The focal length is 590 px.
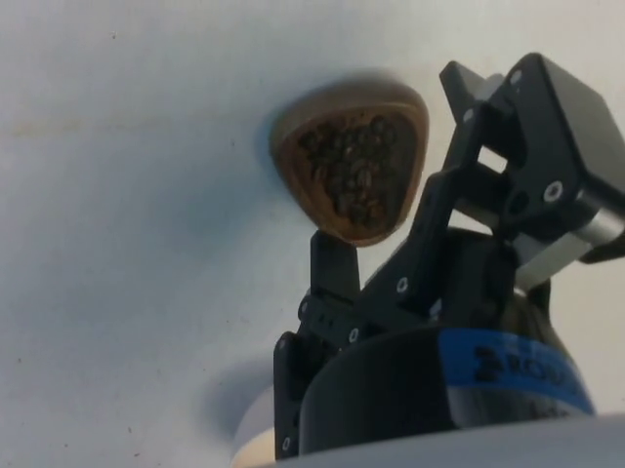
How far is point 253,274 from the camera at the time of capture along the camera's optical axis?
0.354m

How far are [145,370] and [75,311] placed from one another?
0.220 feet

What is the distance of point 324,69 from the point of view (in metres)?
0.278

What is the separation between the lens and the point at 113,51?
0.855ft

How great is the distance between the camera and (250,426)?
0.376 meters

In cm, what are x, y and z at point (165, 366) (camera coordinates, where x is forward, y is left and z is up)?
(39.6, 9.9, -8.1)

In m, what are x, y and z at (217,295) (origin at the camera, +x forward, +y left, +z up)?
(0.361, 0.059, -0.031)

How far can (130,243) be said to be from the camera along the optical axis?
328mm

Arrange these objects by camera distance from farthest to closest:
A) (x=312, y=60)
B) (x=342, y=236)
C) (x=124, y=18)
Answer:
(x=342, y=236)
(x=312, y=60)
(x=124, y=18)

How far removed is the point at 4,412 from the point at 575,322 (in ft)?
1.307

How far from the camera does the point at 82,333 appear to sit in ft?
1.205

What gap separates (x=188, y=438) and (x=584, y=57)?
0.366 m

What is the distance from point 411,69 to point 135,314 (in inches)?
8.46

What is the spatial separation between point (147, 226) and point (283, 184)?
7.7 cm

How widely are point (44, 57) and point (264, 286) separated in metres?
0.171

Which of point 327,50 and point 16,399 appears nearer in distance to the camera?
point 327,50

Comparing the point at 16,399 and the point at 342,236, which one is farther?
the point at 16,399

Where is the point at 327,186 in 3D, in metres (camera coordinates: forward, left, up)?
(0.309, -0.007, 0.030)

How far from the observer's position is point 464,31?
27.5 centimetres

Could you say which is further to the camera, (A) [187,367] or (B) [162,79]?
(A) [187,367]

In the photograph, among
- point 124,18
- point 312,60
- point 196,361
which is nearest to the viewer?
point 124,18

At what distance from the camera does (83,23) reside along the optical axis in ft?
0.827

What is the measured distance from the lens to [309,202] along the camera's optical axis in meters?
0.295
